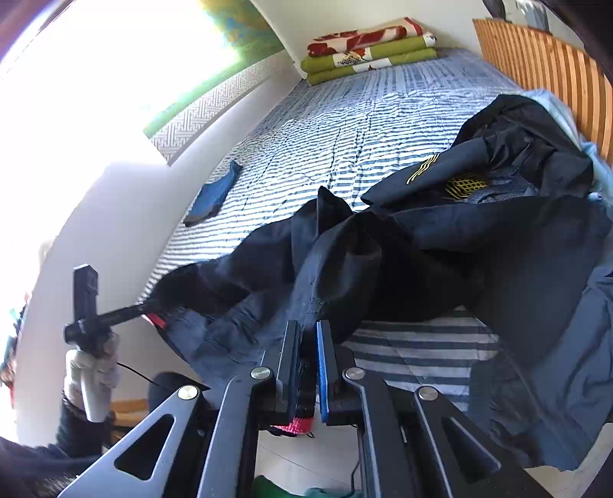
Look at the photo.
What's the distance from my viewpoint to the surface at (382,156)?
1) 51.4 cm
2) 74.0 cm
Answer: 1) 51.4 cm
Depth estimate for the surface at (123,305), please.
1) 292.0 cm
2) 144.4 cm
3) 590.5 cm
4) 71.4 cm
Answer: 4) 71.4 cm
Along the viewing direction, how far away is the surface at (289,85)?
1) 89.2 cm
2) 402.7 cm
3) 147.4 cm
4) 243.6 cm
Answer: 3) 147.4 cm
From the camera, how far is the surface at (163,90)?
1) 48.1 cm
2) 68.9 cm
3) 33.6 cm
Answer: 2) 68.9 cm
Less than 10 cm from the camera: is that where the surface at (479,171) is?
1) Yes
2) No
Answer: 2) No
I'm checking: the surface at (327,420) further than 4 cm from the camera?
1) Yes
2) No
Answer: 1) Yes
